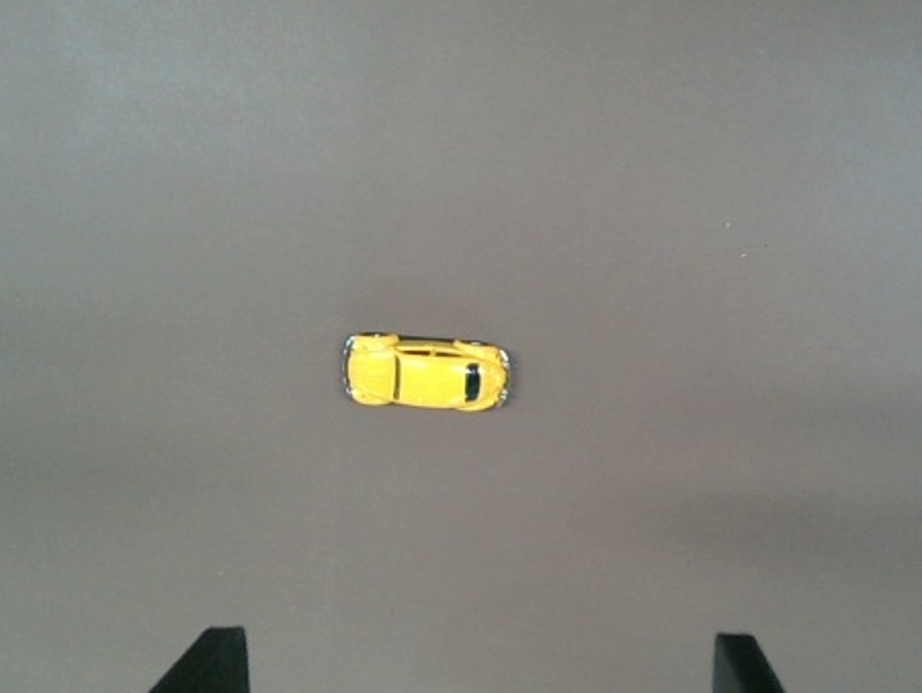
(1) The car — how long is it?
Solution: 111 mm
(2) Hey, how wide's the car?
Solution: 45 mm
